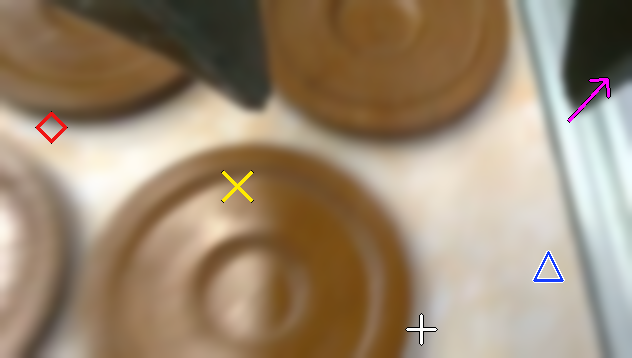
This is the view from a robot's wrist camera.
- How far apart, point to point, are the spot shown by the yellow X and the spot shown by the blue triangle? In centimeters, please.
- 12.2 cm.
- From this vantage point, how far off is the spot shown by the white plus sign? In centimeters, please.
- 22.7 cm.
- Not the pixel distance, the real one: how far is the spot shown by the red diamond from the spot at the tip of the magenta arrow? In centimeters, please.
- 21.5 cm.
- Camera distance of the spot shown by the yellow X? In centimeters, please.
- 24.4 cm.
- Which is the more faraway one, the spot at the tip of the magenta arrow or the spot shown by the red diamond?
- The spot shown by the red diamond.
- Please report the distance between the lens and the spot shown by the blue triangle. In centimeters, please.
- 23.3 cm.
